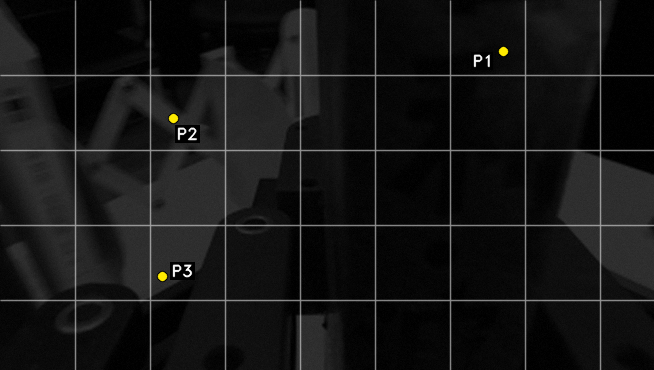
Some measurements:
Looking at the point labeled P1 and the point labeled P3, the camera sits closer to the point labeled P1.
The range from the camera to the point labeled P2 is 333 mm.
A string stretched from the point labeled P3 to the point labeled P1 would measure 363 mm.
